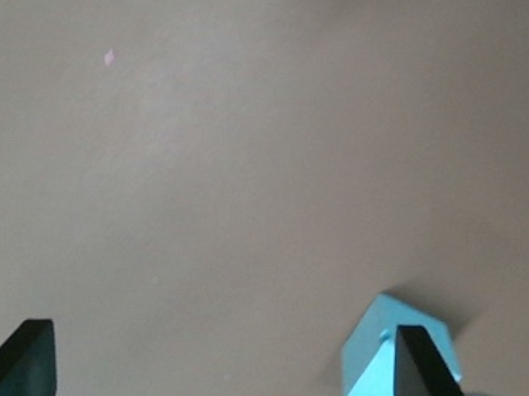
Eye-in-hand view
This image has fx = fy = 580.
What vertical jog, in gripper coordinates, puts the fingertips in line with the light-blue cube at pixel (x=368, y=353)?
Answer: The gripper's vertical error to the light-blue cube at pixel (x=368, y=353), expressed in its own frame, is 11.3cm down.
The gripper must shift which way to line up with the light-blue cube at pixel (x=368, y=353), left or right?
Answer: To bring the tool in line with the light-blue cube at pixel (x=368, y=353), nudge it right.
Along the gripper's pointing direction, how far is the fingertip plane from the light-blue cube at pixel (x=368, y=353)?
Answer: Measured along the approach axis, the fingertips are short of the light-blue cube at pixel (x=368, y=353) by 23.7cm.
